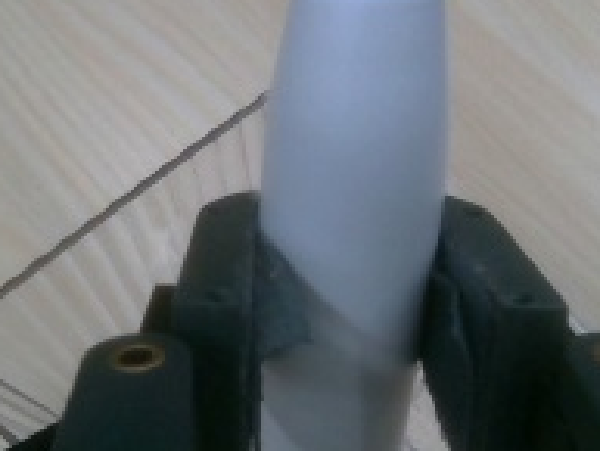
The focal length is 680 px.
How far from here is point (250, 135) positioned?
27.5cm

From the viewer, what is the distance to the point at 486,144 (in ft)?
0.900

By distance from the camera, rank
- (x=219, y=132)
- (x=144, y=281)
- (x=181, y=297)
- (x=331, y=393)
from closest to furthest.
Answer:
(x=181, y=297)
(x=331, y=393)
(x=144, y=281)
(x=219, y=132)

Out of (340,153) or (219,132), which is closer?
(340,153)

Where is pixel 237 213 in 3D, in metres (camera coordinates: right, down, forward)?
(-0.009, -0.002, 0.096)

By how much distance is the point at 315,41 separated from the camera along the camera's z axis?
0.078m

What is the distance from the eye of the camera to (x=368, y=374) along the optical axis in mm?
95

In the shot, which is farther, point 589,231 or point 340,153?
point 589,231

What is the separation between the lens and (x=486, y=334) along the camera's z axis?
0.251 ft

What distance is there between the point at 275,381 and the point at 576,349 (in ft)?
0.139

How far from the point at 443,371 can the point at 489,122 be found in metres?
0.209

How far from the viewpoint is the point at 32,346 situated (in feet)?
0.760

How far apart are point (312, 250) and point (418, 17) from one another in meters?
0.031

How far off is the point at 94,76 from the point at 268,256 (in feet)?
0.740

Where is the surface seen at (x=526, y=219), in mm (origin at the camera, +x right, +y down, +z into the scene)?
(86, -3, 258)

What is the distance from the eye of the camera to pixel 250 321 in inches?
2.99

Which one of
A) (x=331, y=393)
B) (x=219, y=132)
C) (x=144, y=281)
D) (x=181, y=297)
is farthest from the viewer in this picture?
(x=219, y=132)

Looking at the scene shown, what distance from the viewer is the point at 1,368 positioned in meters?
0.228

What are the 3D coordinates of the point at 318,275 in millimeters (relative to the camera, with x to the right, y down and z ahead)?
(2, 6, 88)

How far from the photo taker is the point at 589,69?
29.3 centimetres

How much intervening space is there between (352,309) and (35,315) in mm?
180

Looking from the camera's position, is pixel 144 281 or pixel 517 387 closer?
pixel 517 387

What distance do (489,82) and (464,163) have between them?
44 millimetres
